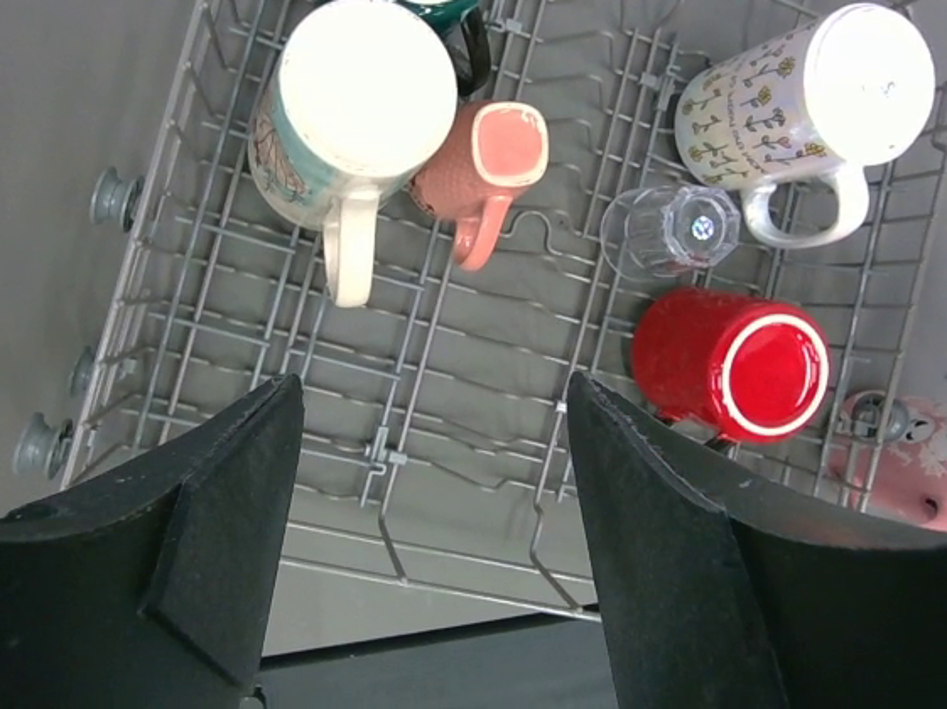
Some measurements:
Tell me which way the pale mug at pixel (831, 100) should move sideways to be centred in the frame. left
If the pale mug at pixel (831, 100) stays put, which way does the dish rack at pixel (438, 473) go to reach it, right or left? right
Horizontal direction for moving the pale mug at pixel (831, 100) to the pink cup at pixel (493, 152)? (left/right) left
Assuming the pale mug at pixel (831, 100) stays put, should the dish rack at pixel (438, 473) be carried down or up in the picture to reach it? up
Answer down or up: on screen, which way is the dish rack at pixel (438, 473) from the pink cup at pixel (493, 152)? down
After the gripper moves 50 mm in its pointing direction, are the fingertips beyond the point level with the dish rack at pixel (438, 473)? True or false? false
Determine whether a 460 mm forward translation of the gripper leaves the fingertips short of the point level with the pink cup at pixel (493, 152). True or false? false
